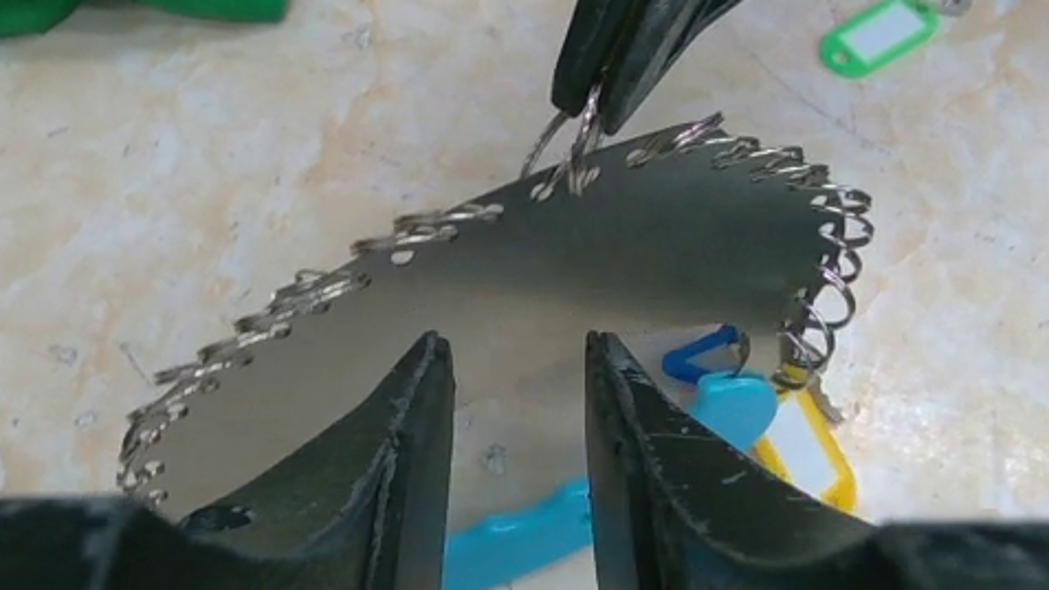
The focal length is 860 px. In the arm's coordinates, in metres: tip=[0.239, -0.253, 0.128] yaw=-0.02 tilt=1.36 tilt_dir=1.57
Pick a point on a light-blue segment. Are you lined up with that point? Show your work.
Light-blue segment: pixel (515, 542)
Where the gripper would land if it went straight down: (560, 484)
Offset right in the image ≈ -0.013 m
Offset up in the image ≈ -0.015 m
Image right, in the arm's axes = (cos(yaw), sin(yaw)) = (cos(-0.02), sin(-0.02)) = (1.000, -0.020)
Image up, in the arm's axes = (-sin(yaw), cos(yaw)) = (0.020, 1.000)
Move = offset right × image right + offset up × image up = -0.013 × (1.000, -0.020) + (-0.015) × (0.020, 1.000) = (-0.013, -0.015) m
Goal = tip + move = (0.239, -0.253) + (-0.013, -0.015) = (0.226, -0.268) m
Distance to move = √((-0.013)² + (-0.015)²) = 0.01985 m
Lined up (within 0.02 m)? 0.01985 < 0.02, so yes
